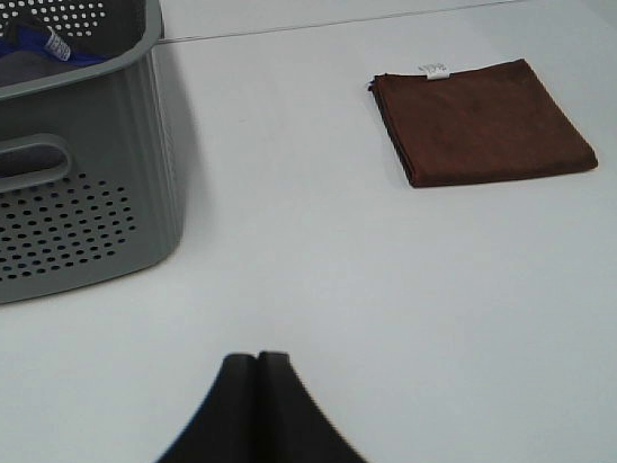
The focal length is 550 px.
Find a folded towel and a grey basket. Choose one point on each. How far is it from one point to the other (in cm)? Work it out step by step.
Folded towel: at (482, 123), depth ~ 54.1 cm
Grey basket: at (44, 215), depth ~ 37.6 cm
Difference across the image ~ 37.5 cm
Depth difference = 54.1 - 37.6 = 16.5 cm
Distance = sqrt(difference across the image**2 + depth difference**2) = sqrt(37.5**2 + 16.5**2) = 41.0 cm
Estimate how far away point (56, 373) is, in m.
0.402
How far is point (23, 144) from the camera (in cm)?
32.9
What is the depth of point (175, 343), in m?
0.412
